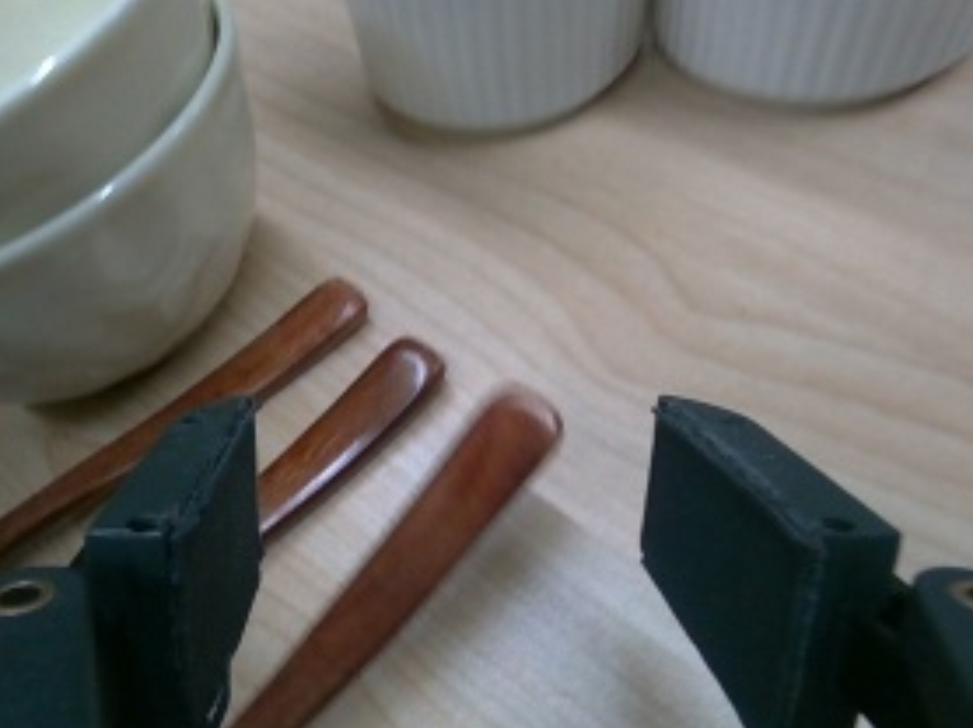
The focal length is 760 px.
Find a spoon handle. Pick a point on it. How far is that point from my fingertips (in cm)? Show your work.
Where the fingertips would meet: at (449, 446), depth ~ 11.2 cm
Spoon handle: at (512, 435), depth ~ 14.1 cm
Forward = object depth - fingertip depth = 14.1 - 11.2 = 2.9 cm
Right of the fingertips ~ 1.4 cm
Down from the fingertips ~ 0.0 cm
Distance = sqrt(forward**2 + right**2 + down**2) = sqrt(2.9**2 + 1.4**2 + 0.0**2) = 3.2 cm
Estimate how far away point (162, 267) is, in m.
0.156
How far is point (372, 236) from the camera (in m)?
0.207
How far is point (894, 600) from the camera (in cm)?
7.1
